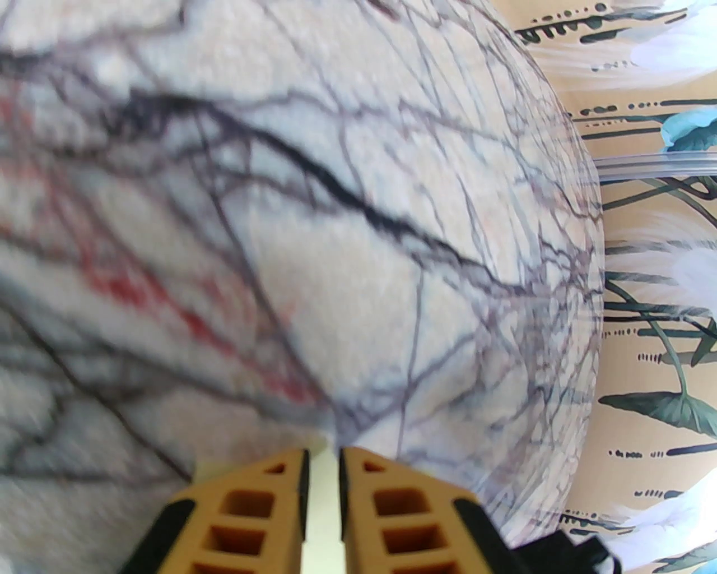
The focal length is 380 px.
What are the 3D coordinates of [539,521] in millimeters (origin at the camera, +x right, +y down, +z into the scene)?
(272, 309, 326)

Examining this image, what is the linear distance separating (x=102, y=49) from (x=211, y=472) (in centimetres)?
10.4

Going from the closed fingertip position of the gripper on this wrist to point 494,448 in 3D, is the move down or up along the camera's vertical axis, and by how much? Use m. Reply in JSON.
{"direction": "down", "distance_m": 0.056}

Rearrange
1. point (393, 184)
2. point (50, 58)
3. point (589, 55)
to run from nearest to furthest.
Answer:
1. point (50, 58)
2. point (393, 184)
3. point (589, 55)

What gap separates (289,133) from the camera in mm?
94

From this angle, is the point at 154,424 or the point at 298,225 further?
the point at 298,225

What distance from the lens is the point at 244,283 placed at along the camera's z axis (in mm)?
87

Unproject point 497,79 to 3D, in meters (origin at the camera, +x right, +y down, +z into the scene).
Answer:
(0.111, -0.125, 0.194)

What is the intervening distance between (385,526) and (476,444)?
0.454ft

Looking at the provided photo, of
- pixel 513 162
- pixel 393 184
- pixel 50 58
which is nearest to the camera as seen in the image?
pixel 50 58

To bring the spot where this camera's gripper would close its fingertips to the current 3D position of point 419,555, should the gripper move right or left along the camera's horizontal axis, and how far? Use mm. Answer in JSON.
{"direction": "right", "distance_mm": 20}

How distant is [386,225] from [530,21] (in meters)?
0.33

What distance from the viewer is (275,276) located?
0.303ft

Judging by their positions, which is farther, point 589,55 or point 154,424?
point 589,55

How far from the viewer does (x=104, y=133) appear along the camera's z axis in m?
0.06

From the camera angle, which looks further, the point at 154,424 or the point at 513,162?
the point at 513,162

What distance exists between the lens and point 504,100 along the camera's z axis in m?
0.20

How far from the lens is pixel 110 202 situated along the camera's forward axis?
66 mm

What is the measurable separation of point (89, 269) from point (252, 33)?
0.243 feet

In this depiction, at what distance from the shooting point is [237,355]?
8.5cm

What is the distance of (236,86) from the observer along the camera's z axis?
84mm

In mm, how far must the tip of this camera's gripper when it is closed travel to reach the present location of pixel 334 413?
16

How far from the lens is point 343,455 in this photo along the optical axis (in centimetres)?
8.2

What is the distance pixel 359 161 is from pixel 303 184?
24mm

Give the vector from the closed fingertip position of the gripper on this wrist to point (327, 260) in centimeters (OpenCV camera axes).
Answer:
(0.6, -5.0, 1.1)

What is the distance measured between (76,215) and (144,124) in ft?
0.08

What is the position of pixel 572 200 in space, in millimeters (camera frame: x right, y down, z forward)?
(254, -77, 313)
